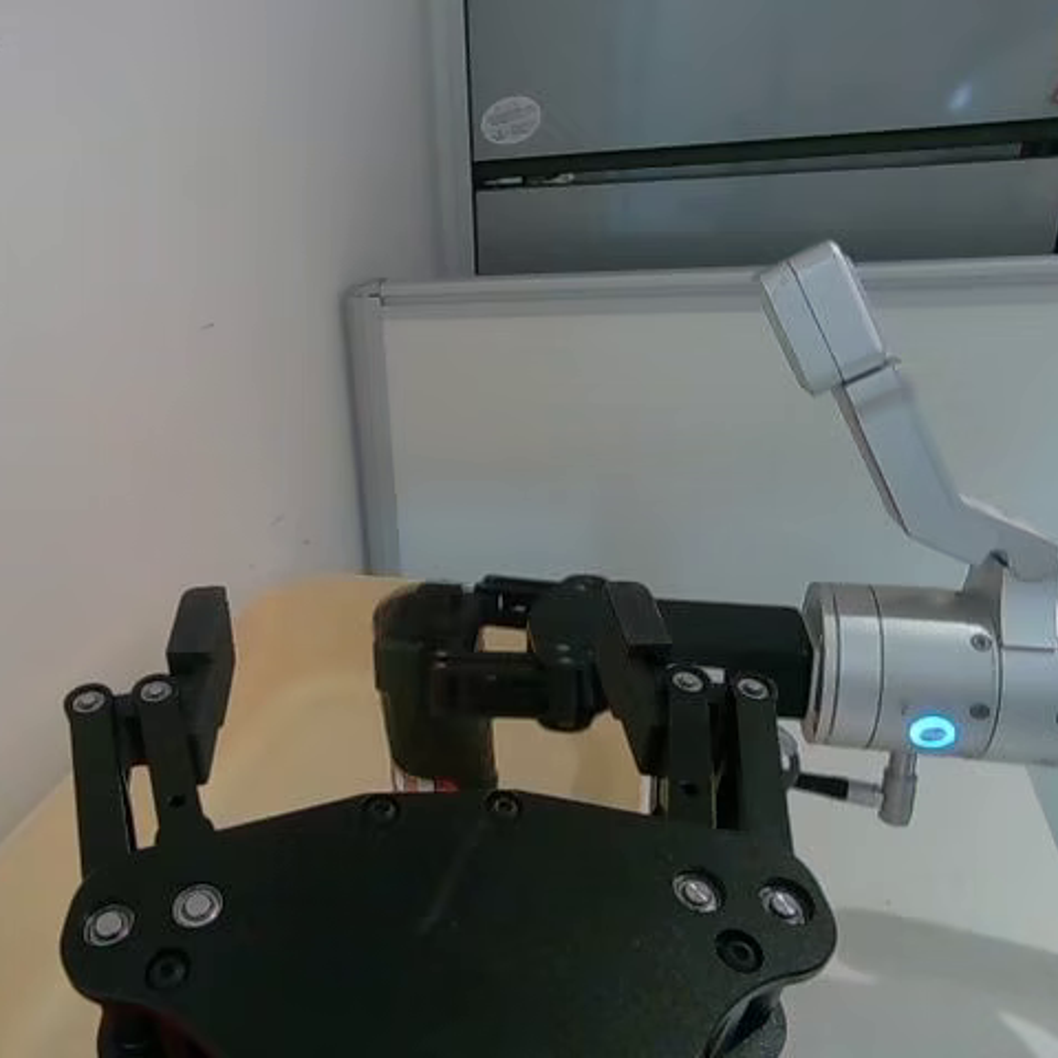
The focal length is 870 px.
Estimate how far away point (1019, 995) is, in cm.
43.4
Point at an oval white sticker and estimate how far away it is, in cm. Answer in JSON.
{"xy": [510, 122], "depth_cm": 115.5}
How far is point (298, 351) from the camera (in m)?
0.759
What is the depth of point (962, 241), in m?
1.044
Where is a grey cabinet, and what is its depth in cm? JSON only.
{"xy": [763, 80], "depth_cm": 106.1}
